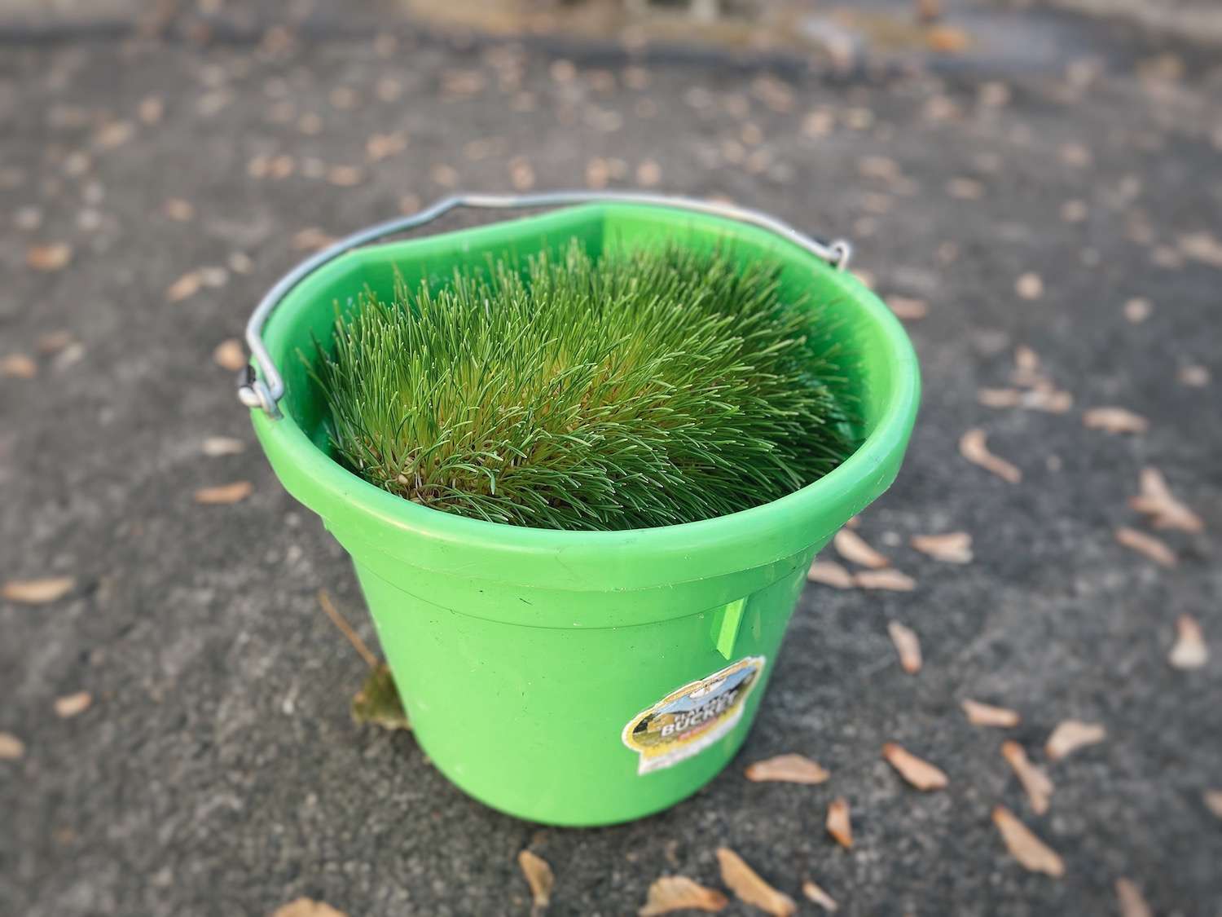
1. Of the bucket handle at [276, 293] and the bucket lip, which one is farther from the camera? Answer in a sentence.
Ranking the bucket lip and the bucket handle at [276, 293] by depth, the farther comes out as the bucket handle.
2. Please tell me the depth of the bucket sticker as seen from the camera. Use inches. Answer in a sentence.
The distance from the camera to the bucket sticker is 21.6 inches.
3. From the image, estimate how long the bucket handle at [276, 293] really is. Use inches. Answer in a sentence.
The length of the bucket handle at [276, 293] is about 11.8 inches.
